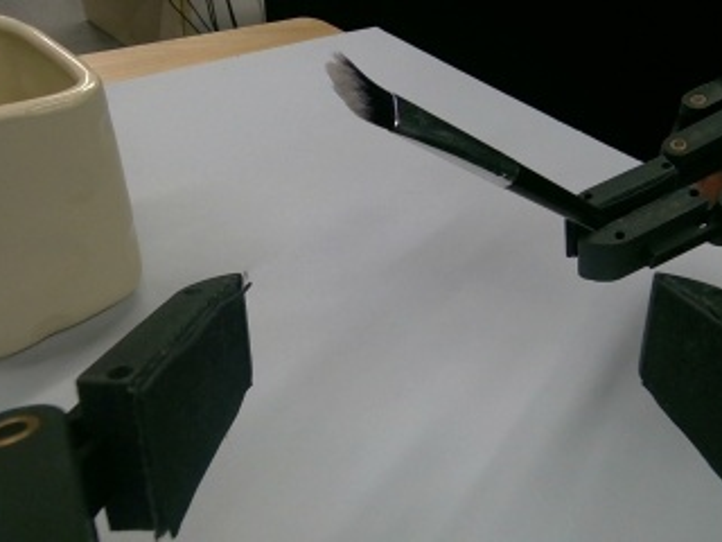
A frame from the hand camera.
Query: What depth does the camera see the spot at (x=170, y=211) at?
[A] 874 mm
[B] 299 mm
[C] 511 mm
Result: B
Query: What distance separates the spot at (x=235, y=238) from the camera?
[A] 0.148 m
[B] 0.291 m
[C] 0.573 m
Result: B
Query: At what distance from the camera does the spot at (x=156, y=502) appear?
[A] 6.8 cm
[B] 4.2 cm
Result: A
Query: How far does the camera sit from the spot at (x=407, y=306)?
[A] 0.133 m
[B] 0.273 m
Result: B
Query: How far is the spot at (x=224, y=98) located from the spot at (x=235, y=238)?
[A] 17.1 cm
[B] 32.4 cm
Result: A
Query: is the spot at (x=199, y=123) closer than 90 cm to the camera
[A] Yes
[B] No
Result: A
